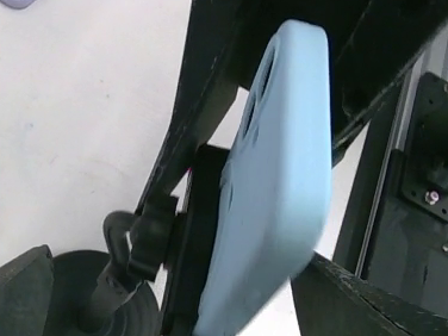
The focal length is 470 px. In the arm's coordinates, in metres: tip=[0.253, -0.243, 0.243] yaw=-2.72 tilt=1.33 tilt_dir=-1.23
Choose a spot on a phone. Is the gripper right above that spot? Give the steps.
Phone: at (274, 184)
Spot straight below the gripper: (143, 285)
Offset right in the picture ≈ 0.008 m
Offset up in the picture ≈ 0.002 m
Picture right, in the arm's axes = (cos(yaw), sin(yaw)) = (cos(-2.72), sin(-2.72)) = (-0.912, -0.409)
Picture up, in the arm's axes = (-sin(yaw), cos(yaw)) = (0.409, -0.912)
Move = offset right × picture right + offset up × picture up = 0.008 × (-0.912, -0.409) + 0.002 × (0.409, -0.912) = (-0.006, -0.005) m
Target = tip + move = (0.253, -0.243) + (-0.006, -0.005) = (0.247, -0.248) m
Length of the move = √((-0.006)² + (-0.005)²) = 0.008 m
Lined up (within 0.02 m)? 0.008 < 0.02, so yes
